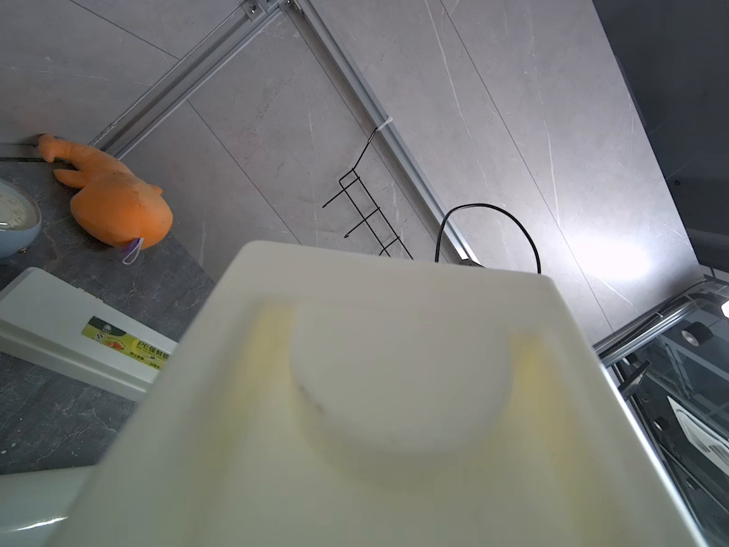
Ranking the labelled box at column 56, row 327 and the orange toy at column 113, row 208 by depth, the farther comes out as the orange toy.
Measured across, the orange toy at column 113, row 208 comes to 10.9cm.
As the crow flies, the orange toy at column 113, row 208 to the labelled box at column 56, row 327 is 17.8cm.
